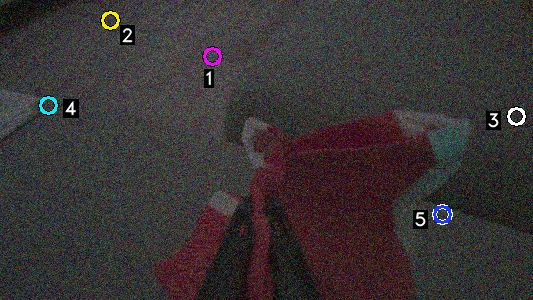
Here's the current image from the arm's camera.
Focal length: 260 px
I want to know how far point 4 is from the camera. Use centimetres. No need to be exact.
39 cm from the camera.
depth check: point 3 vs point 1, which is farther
Point 1 is the farther one.
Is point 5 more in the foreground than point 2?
Yes
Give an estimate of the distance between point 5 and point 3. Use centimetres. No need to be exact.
Looks like 27 cm.
